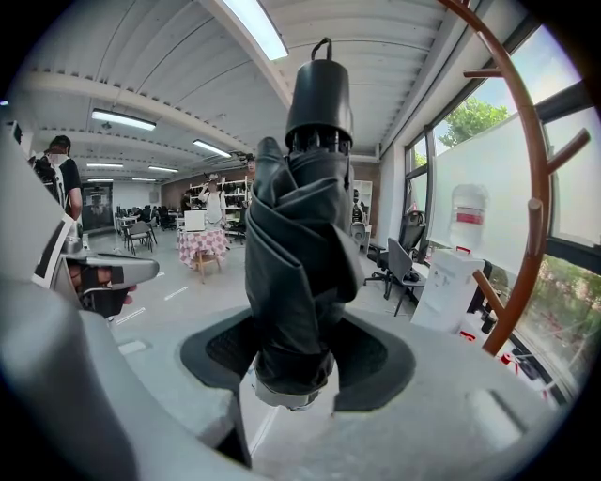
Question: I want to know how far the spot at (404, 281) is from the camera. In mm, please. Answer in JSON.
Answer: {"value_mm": 1197}

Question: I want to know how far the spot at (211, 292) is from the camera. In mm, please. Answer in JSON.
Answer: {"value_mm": 1591}

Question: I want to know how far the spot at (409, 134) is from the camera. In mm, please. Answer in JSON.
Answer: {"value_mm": 1836}

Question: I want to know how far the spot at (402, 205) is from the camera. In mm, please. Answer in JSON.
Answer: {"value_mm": 2576}

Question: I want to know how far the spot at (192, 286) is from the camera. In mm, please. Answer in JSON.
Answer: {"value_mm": 1664}

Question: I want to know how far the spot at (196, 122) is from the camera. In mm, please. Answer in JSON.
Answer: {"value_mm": 2007}

